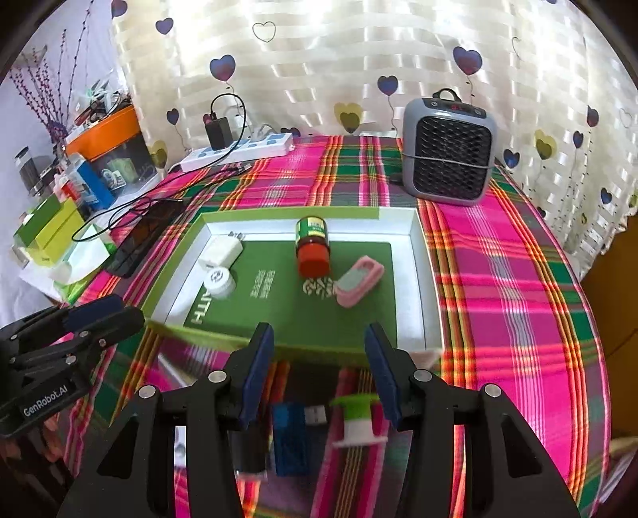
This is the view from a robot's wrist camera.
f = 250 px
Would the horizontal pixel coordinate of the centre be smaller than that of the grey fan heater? yes
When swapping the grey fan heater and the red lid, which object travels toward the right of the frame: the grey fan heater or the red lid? the red lid
